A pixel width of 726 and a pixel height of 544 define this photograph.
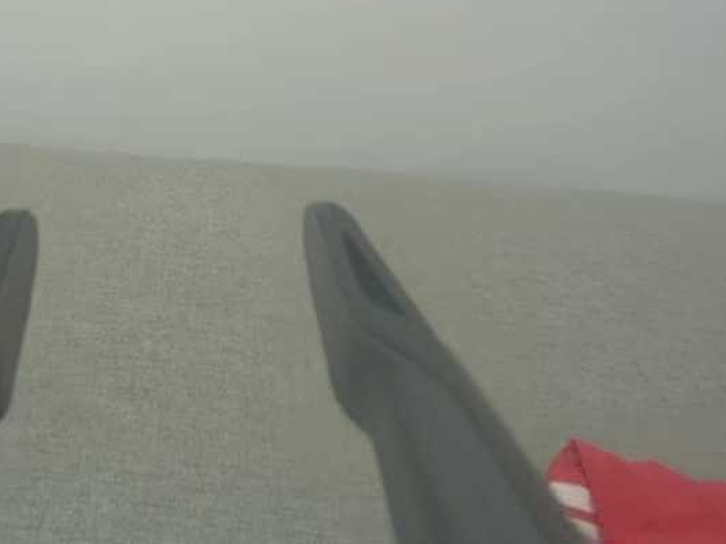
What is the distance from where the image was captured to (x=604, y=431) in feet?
0.976

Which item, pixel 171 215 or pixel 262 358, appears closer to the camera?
pixel 262 358

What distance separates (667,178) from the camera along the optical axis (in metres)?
0.725

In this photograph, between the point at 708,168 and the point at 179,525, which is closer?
the point at 179,525

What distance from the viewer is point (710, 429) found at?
0.311 m

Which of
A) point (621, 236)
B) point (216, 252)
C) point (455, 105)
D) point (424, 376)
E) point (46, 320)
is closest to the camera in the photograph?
point (424, 376)

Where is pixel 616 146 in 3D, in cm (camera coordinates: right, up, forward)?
(23.4, 12.2, 69.7)

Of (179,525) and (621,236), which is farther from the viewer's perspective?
(621,236)

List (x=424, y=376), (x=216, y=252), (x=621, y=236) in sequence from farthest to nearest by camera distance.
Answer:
(x=621, y=236), (x=216, y=252), (x=424, y=376)

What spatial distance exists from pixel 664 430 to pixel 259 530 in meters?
0.168

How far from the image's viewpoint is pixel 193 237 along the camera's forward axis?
36.0cm

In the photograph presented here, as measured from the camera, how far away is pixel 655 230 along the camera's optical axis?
453 mm

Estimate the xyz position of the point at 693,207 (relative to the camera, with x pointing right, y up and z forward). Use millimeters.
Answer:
(210, 45, 495)

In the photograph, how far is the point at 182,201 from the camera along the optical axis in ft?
1.281

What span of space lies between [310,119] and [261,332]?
369 millimetres

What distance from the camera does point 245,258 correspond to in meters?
0.351

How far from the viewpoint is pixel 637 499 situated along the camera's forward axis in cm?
26.4

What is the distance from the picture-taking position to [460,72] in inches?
24.75

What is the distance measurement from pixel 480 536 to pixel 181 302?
0.264 m

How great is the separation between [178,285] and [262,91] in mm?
336

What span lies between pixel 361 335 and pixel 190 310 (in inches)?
9.44

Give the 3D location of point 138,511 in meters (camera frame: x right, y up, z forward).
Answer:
(-0.073, -0.079, 0.224)

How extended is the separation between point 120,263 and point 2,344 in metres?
0.263
